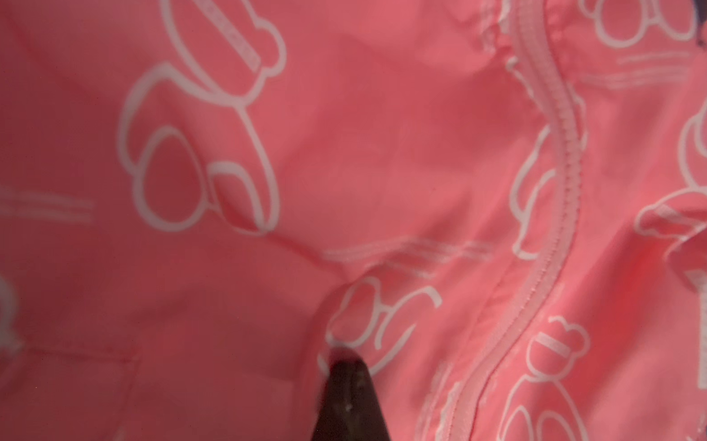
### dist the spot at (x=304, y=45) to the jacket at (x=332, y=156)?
That's roughly 0.027 meters.

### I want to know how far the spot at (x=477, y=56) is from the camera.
About 0.086 meters.

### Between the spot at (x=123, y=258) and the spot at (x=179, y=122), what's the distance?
About 0.032 meters apart.

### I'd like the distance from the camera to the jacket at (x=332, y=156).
It's 0.081 meters away.

